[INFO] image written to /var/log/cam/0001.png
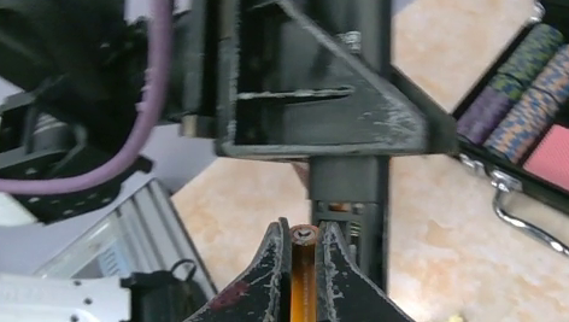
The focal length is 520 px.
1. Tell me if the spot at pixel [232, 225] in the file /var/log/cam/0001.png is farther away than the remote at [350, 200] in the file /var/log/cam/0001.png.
yes
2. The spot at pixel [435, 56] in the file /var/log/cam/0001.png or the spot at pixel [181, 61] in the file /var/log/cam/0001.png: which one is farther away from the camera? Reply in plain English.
The spot at pixel [435, 56] in the file /var/log/cam/0001.png is more distant.
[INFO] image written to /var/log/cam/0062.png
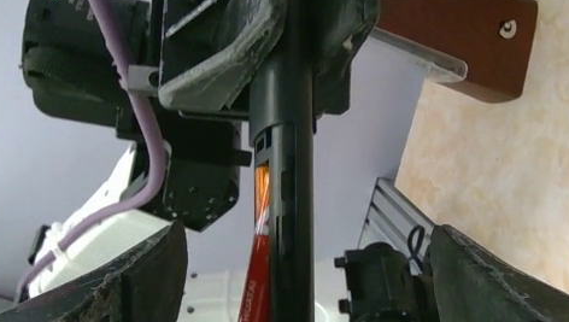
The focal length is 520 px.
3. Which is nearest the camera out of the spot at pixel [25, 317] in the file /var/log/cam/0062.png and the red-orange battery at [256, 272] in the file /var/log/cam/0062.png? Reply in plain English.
The spot at pixel [25, 317] in the file /var/log/cam/0062.png, I think.
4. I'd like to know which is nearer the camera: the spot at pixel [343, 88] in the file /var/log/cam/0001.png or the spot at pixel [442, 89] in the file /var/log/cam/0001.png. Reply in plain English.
The spot at pixel [343, 88] in the file /var/log/cam/0001.png is closest.
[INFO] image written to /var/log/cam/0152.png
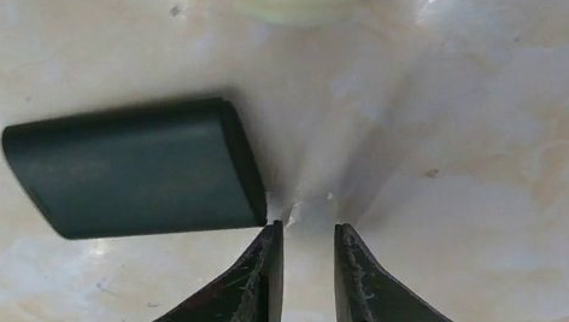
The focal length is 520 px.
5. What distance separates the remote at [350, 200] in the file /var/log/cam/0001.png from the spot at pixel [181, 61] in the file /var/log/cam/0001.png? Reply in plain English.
Looks like 9.6 cm.
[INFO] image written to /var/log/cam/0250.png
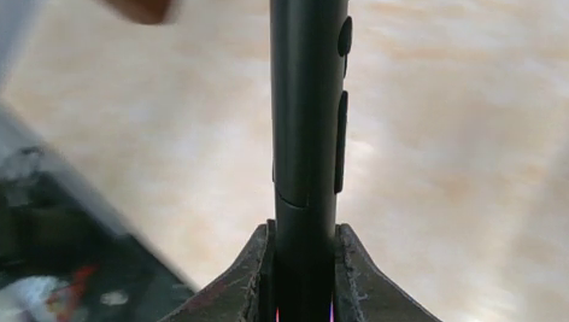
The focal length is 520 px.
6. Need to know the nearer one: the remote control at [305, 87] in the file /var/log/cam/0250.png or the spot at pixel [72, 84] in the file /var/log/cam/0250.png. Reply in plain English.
That would be the remote control at [305, 87] in the file /var/log/cam/0250.png.
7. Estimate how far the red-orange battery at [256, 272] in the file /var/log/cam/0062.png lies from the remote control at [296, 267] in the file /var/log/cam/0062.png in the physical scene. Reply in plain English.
approx 1.2 cm
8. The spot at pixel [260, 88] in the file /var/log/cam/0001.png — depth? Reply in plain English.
I'd estimate 21.8 cm.
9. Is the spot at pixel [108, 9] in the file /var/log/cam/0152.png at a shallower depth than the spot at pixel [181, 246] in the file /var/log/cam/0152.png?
yes
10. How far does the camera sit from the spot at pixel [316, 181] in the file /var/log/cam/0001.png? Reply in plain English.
Roughly 21.3 cm from the viewpoint.
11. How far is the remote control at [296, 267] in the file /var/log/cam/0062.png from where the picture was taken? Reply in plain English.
The depth is 12.8 cm.
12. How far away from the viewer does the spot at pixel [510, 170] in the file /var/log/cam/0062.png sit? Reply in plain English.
The depth is 52.2 cm.
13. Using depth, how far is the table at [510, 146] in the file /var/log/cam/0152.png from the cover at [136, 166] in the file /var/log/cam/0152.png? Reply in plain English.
I get 9.5 cm.
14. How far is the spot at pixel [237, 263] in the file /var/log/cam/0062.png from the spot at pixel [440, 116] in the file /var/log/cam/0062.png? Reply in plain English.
It's about 38.5 cm.
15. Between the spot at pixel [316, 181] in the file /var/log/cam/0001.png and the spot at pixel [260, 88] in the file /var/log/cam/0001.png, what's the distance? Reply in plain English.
It comes to 4.5 cm.
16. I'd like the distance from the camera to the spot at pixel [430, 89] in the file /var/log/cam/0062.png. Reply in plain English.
The camera is 71.6 cm from the spot at pixel [430, 89] in the file /var/log/cam/0062.png.
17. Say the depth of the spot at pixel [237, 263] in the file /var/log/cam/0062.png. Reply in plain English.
Depth: 82.8 cm.
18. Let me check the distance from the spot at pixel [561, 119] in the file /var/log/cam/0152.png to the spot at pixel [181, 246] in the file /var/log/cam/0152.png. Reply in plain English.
~11.3 cm
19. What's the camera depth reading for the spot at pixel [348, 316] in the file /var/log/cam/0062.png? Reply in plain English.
That's 49.1 cm.
